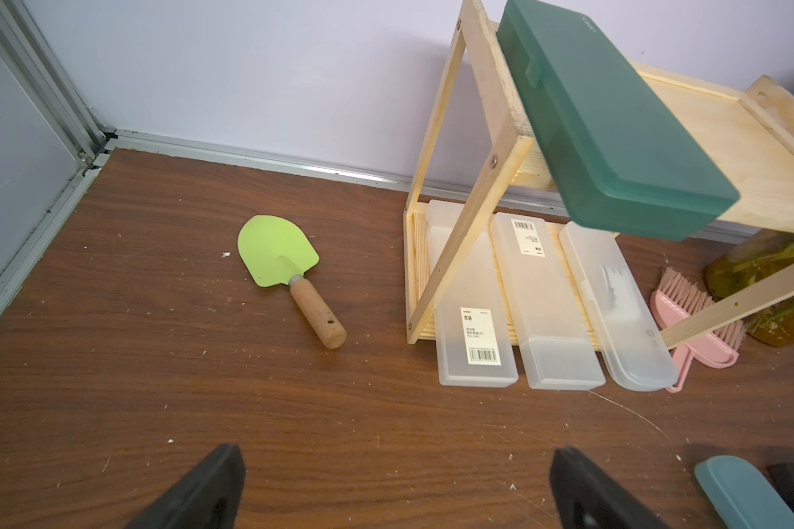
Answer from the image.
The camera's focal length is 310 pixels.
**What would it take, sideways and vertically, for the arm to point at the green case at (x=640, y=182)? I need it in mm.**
99 mm to the right / 63 mm up

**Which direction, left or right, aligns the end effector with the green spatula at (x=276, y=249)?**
Left

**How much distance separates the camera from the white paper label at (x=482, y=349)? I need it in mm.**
288 mm

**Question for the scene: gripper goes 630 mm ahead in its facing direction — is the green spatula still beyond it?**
No

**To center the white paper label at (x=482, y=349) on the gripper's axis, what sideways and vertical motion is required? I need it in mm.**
78 mm to the right / 101 mm down

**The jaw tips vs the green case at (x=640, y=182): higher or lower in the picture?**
Lower

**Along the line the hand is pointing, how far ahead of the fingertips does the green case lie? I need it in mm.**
66 mm

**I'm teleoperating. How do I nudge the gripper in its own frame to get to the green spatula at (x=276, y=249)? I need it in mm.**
141 mm to the left / 47 mm down / 264 mm forward

